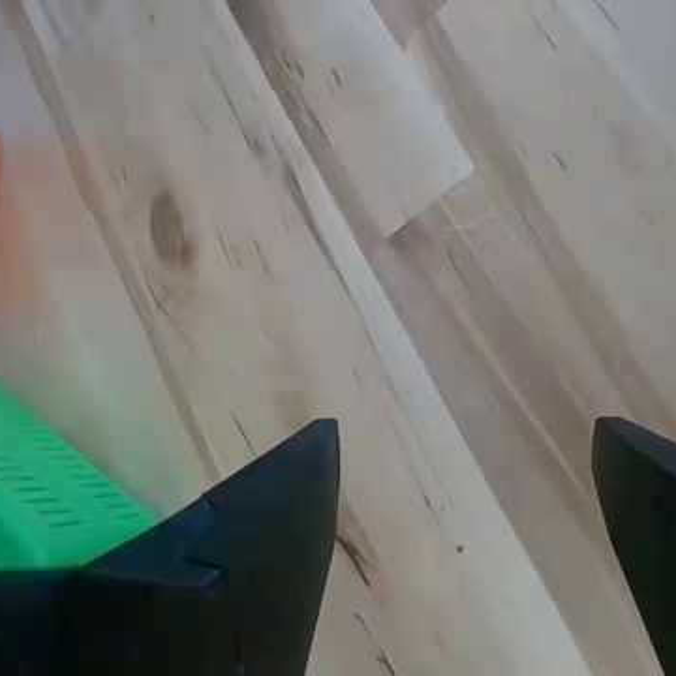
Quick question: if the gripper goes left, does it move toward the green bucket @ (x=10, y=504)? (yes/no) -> yes
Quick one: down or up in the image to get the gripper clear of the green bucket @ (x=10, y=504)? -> up
